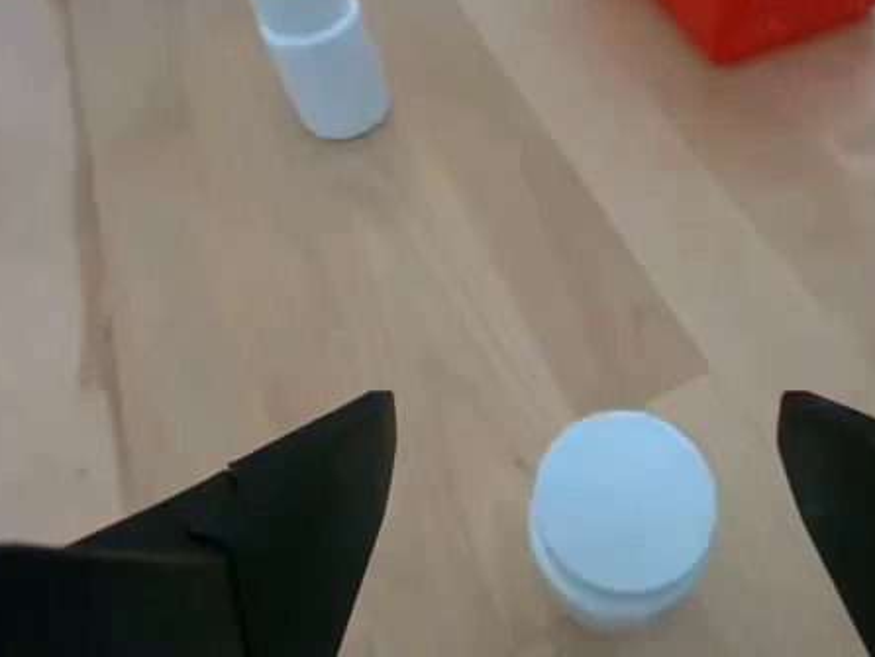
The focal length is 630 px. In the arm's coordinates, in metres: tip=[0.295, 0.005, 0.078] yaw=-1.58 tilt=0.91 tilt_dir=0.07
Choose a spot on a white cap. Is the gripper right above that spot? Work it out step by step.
White cap: pixel (312, 8)
Going straight down, the gripper lands at: (586, 467)
Offset right in the picture ≈ -0.091 m
Offset up in the picture ≈ 0.169 m
Picture right, in the arm's axes = (cos(yaw), sin(yaw)) = (cos(-1.58), sin(-1.58)) = (-0.009, -1.000)
Picture up, in the arm's axes = (-sin(yaw), cos(yaw)) = (1.000, -0.009)
Move = offset right · picture right + offset up · picture up = -0.091 · (-0.009, -1.000) + 0.169 · (1.000, -0.009) = (0.170, 0.089) m
New position = tip + move = (0.295, 0.005) + (0.170, 0.089) = (0.465, 0.094) m
Distance to move = √(0.170² + 0.089²) = 0.192 m
Lined up (within 0.02 m)? 0.192 ≥ 0.02, so no
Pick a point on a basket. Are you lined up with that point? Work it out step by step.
Basket: pixel (748, 0)
Going straight down, the gripper lands at: (586, 467)
Offset right in the picture ≈ 0.074 m
Offset up in the picture ≈ 0.198 m
Picture right, in the arm's axes = (cos(yaw), sin(yaw)) = (cos(-1.58), sin(-1.58)) = (-0.009, -1.000)
Picture up, in the arm's axes = (-sin(yaw), cos(yaw)) = (1.000, -0.009)
Move = offset right · picture right + offset up · picture up = 0.074 · (-0.009, -1.000) + 0.198 · (1.000, -0.009) = (0.197, -0.076) m
New position = tip + move = (0.295, 0.005) + (0.197, -0.076) = (0.492, -0.071) m
Distance to move = √(0.197² + (-0.076)²) = 0.211 m
Lined up (within 0.02 m)? 0.211 ≥ 0.02, so no
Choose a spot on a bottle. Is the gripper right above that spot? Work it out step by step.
Bottle: pixel (320, 48)
Going straight down, the gripper lands at: (586, 467)
Offset right in the picture ≈ -0.093 m
Offset up in the picture ≈ 0.167 m
Picture right, in the arm's axes = (cos(yaw), sin(yaw)) = (cos(-1.58), sin(-1.58)) = (-0.009, -1.000)
Picture up, in the arm's axes = (-sin(yaw), cos(yaw)) = (1.000, -0.009)
Move = offset right · picture right + offset up · picture up = -0.093 · (-0.009, -1.000) + 0.167 · (1.000, -0.009) = (0.168, 0.091) m
New position = tip + move = (0.295, 0.005) + (0.168, 0.091) = (0.463, 0.096) m
Distance to move = √(0.168² + 0.091²) = 0.191 m
Lined up (within 0.02 m)? 0.191 ≥ 0.02, so no
